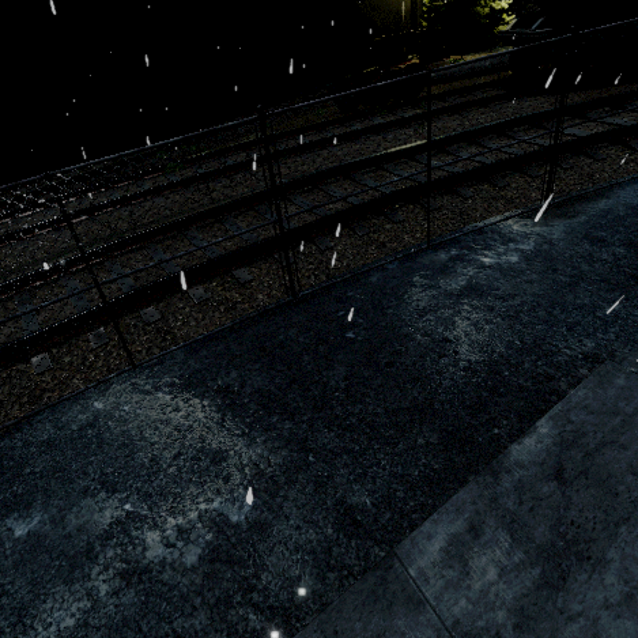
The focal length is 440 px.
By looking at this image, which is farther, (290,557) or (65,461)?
(65,461)

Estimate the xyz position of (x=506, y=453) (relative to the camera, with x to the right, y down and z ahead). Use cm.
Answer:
(122, 89, 303)

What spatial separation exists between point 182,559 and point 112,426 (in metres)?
1.60

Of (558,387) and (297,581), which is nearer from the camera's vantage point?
(297,581)

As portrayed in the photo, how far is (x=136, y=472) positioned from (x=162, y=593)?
40.4 inches

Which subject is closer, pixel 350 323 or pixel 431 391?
pixel 431 391

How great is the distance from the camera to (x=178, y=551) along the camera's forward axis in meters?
2.83

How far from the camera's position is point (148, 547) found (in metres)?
2.87

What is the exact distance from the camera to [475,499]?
2776 millimetres

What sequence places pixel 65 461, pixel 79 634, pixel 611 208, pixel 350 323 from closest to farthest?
pixel 79 634
pixel 65 461
pixel 350 323
pixel 611 208

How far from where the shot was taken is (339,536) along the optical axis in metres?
2.94

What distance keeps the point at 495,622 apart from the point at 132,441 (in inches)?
115

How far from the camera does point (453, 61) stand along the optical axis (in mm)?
21867

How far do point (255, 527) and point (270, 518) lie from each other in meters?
0.11

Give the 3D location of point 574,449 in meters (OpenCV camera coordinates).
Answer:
(1.62, 0.85, 3.01)

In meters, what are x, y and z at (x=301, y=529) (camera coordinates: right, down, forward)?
(-0.14, 1.43, 2.96)

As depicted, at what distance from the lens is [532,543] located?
2.54m

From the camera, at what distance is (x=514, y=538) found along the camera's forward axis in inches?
101

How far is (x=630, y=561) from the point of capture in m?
2.43

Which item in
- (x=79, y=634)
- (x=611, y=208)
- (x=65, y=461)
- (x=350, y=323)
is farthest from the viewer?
(x=611, y=208)

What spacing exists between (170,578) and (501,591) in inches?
75.4

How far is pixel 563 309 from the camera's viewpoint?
4.67 metres

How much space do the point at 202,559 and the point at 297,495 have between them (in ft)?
2.49
